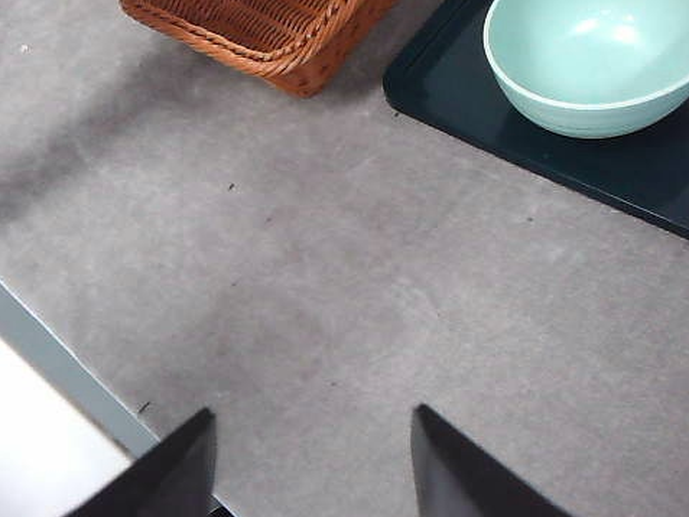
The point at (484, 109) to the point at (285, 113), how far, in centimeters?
13.7 cm
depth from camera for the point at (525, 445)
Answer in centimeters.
31.5 cm
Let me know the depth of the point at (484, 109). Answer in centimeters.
41.2 cm
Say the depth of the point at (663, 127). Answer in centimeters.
37.3 cm
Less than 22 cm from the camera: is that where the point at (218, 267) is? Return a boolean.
false
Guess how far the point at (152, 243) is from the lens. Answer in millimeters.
436 mm
